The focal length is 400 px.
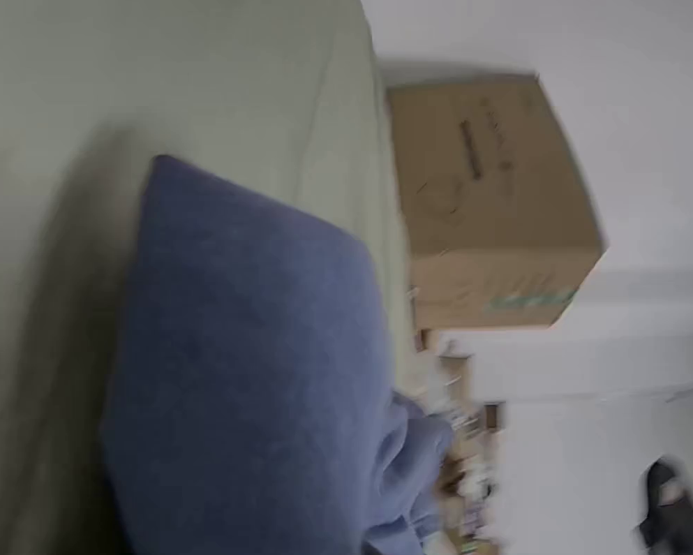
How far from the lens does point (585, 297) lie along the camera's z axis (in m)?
2.28

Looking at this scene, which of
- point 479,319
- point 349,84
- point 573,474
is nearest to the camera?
point 349,84

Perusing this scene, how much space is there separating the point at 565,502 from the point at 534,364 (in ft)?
3.30

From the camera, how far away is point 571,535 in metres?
2.15

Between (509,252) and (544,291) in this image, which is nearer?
(509,252)

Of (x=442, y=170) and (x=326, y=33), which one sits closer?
(x=326, y=33)

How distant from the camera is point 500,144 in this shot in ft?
3.40

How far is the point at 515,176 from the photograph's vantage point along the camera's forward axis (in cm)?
98.4

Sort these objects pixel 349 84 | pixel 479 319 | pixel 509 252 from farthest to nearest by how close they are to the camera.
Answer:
pixel 479 319 → pixel 509 252 → pixel 349 84

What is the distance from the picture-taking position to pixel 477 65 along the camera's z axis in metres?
1.08

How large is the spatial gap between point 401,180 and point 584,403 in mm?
2469

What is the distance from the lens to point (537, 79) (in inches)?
43.17

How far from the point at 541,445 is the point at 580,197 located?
2.17 m

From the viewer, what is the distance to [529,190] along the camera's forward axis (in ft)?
3.14

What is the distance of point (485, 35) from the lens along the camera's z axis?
3.215 ft

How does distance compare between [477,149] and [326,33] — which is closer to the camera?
[326,33]

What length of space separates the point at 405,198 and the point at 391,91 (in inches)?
17.00

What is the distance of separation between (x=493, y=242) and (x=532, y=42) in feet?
2.09

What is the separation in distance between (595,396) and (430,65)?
101.49 inches

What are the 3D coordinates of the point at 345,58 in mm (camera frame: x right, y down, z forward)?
(13, -292, 489)

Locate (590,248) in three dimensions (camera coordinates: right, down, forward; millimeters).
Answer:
(590, -84, 862)

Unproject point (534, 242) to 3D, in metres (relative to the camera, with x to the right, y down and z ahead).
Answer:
(0.448, -0.091, 0.894)

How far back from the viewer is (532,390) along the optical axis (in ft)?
8.63
